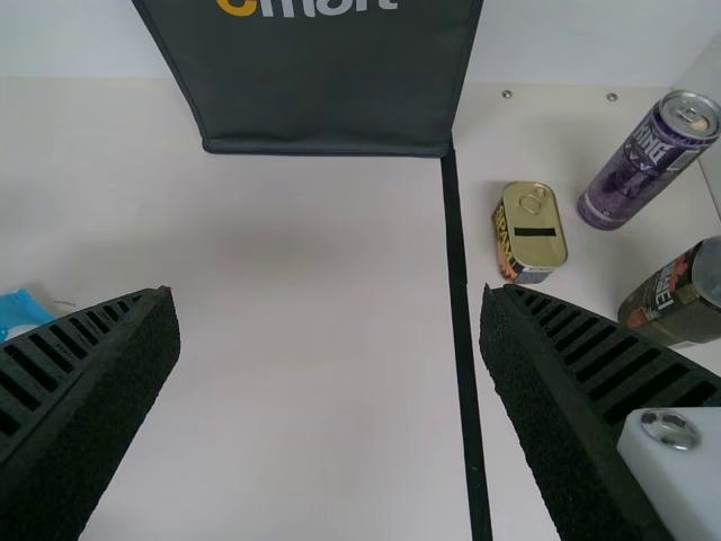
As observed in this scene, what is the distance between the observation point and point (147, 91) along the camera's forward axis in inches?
22.67

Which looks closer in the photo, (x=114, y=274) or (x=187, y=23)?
(x=187, y=23)

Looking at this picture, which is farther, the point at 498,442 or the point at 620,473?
the point at 498,442

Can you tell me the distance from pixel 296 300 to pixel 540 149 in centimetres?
35.4

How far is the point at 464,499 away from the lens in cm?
38.6

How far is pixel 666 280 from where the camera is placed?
382 mm

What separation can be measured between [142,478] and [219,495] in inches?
2.78

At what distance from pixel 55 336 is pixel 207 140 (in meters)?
0.483

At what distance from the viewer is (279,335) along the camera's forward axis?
444 millimetres

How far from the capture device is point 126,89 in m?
0.577

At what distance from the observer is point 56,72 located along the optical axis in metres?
0.576

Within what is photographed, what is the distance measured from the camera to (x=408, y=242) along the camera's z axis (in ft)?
1.609

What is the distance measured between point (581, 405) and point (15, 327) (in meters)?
0.534

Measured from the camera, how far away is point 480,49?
55.1 centimetres

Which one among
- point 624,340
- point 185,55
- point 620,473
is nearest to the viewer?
point 620,473

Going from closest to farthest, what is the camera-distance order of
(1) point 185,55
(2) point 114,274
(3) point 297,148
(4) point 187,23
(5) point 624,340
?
(5) point 624,340, (4) point 187,23, (1) point 185,55, (2) point 114,274, (3) point 297,148

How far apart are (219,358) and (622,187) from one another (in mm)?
437

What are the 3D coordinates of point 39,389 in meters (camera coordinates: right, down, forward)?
(-0.055, 0.021, 0.075)

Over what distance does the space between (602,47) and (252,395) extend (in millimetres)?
580

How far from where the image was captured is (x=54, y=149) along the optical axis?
21.07 inches

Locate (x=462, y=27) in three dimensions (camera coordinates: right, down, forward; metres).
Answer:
(0.089, -0.214, 0.388)

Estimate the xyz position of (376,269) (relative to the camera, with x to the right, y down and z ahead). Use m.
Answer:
(0.016, 0.000, 0.477)

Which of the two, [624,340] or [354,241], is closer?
[624,340]
